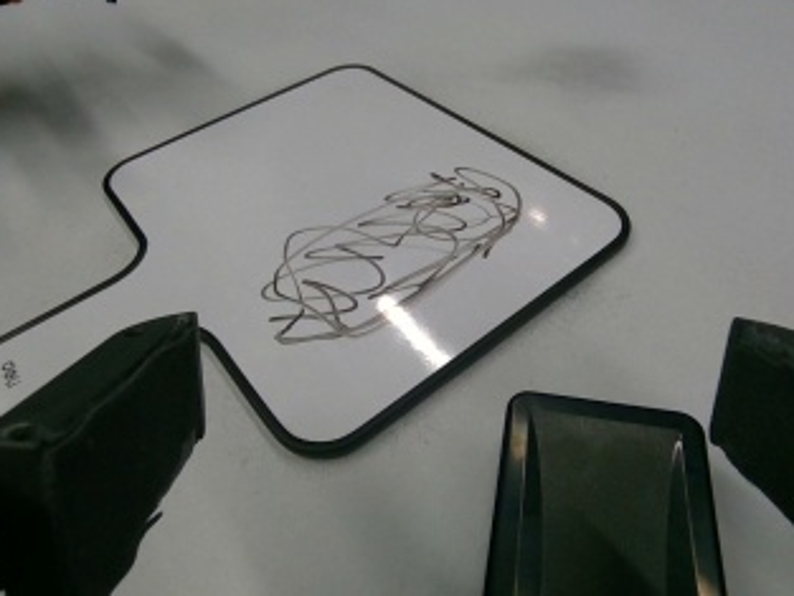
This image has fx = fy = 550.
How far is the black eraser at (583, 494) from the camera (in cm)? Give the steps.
True size ≈ 5.0 cm
Edge pixels: (495, 494), (711, 494)
Size in the image = 711 - 495 = 216 px
Distance = focal length · true size / size in the image = 550 · 5.0 / 216 = 12.7 cm
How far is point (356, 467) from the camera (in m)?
0.17
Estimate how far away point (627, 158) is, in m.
0.25
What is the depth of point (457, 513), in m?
0.15
